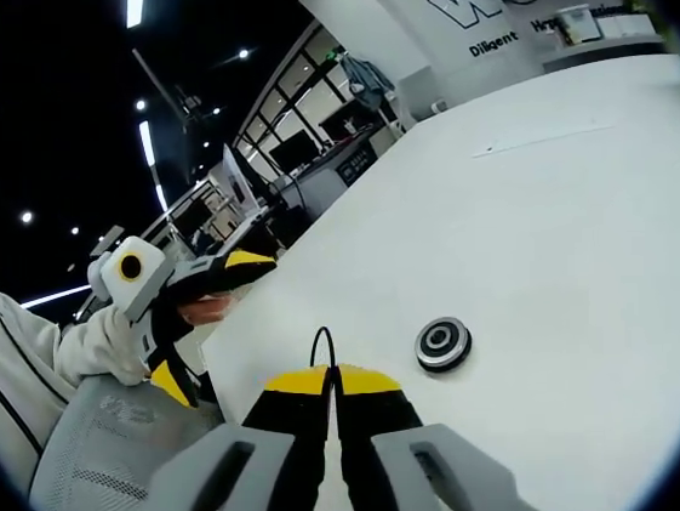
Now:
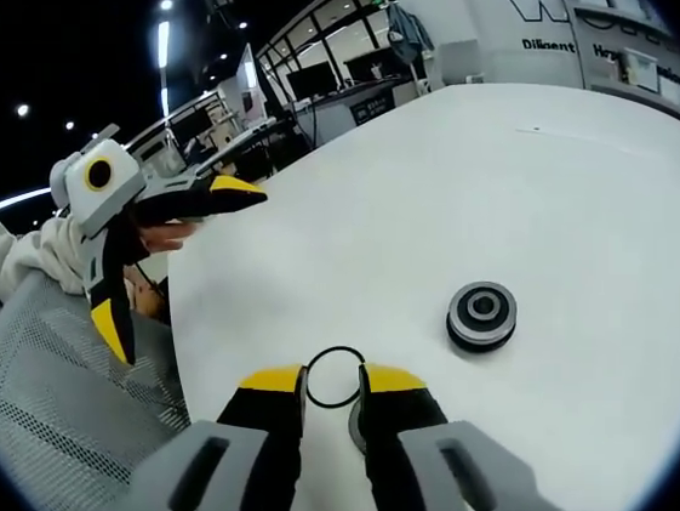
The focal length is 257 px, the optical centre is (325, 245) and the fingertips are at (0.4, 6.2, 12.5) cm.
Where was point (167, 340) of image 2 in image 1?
[218, 412]
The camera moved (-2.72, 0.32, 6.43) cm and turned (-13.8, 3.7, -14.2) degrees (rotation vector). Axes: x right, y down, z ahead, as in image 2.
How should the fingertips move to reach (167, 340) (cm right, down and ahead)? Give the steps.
Same point in image 1: (218, 412)
Lens distortion: too large to triangulate
Estimated depth: about 24.9 cm
Right of the camera: about -18.9 cm
Down from the camera: about 11.4 cm
From the fingertips = (right, down, depth) - fingertips = (-18.9, 11.4, 24.9) - (0.4, 6.2, 12.5) = (-19.3, 5.2, 12.4) cm
Between the fingers? no
